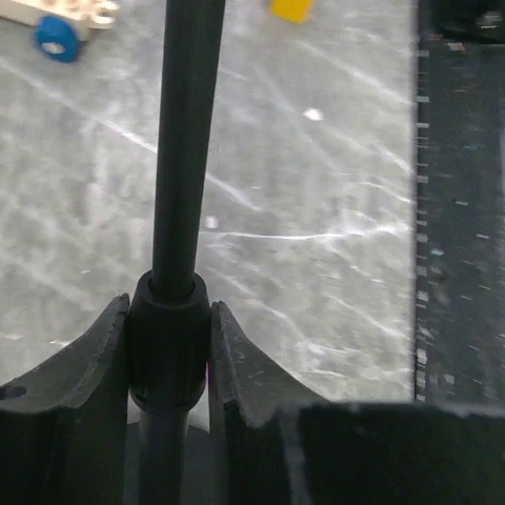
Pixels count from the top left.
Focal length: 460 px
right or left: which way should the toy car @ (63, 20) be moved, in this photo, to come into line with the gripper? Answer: Right
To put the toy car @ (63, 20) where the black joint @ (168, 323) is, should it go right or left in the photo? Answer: Right
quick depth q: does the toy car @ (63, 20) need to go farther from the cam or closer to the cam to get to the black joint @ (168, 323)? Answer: Closer
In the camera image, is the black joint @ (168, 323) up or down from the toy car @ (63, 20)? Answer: Down
